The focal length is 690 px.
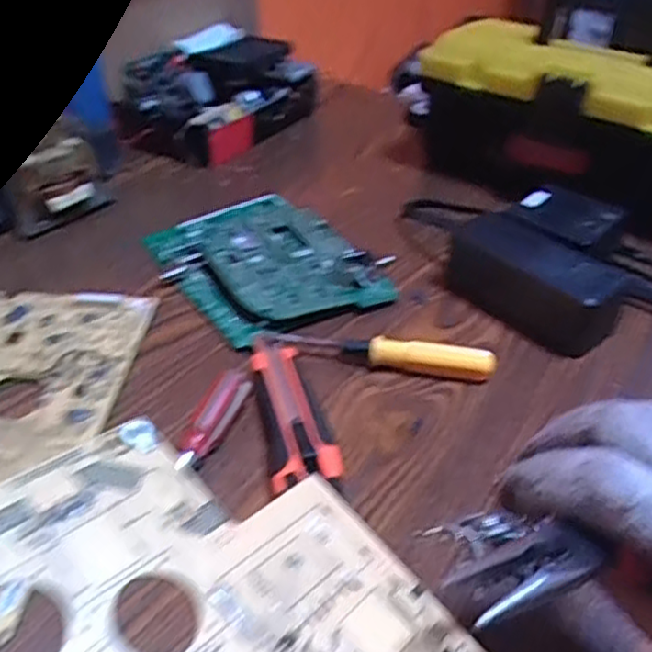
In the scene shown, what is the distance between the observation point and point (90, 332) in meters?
0.503

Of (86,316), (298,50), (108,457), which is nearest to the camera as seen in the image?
(108,457)

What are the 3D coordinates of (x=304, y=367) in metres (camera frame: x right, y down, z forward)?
(-0.015, 0.029, 0.474)

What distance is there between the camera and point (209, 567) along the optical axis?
0.662 ft

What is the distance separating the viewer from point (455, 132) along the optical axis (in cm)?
66.2

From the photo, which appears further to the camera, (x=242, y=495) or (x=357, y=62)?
(x=357, y=62)

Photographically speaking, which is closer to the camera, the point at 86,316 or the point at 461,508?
the point at 461,508

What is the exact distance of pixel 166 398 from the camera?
461mm

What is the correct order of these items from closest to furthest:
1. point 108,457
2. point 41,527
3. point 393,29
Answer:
point 41,527
point 108,457
point 393,29

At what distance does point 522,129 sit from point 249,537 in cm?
50.6

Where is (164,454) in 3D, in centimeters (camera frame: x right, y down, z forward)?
(-5.2, 4.1, 22.3)

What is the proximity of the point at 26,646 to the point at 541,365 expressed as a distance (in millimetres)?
388

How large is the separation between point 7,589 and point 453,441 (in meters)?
0.300

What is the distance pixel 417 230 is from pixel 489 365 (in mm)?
174

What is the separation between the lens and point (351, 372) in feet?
1.570

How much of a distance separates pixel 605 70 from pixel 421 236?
197mm

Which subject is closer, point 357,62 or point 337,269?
point 337,269

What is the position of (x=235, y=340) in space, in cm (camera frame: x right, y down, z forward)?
(-6.6, 1.0, 50.0)

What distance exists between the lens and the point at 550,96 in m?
0.589

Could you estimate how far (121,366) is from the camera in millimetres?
475

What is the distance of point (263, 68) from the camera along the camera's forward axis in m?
0.784

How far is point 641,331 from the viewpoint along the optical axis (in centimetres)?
51.3

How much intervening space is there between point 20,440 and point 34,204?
10.61 inches
